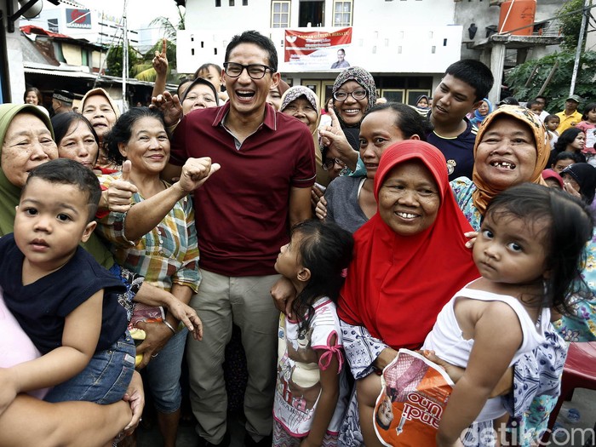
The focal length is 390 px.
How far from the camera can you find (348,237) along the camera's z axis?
77.8 inches

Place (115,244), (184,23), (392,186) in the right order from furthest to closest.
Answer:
(184,23), (115,244), (392,186)

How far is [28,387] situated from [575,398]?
4.02 meters

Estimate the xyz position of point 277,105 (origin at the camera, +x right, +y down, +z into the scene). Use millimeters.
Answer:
(-202, -1197, 3971)

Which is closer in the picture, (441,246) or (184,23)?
(441,246)

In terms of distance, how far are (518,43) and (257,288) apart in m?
20.0

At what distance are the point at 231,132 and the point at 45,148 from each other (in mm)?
979

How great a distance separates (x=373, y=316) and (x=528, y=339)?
0.64m

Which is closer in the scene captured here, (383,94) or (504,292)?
(504,292)

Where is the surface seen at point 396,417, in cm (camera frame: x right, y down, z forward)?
(38, 76, 153)

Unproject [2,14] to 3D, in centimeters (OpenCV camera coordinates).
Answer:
(-532, -378, 708)

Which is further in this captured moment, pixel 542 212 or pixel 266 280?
pixel 266 280

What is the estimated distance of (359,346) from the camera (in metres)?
1.77

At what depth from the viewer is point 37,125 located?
5.86ft

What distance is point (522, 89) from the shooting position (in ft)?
49.5

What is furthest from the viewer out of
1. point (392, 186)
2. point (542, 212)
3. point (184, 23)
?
point (184, 23)

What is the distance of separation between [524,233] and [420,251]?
1.59 feet

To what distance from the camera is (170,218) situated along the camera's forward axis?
89.2 inches

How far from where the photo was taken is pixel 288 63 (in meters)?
18.0

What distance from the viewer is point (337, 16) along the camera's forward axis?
60.7 ft

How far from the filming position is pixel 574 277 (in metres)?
1.33

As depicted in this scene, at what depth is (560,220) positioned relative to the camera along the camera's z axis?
1253mm

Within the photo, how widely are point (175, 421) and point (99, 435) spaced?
3.52 feet
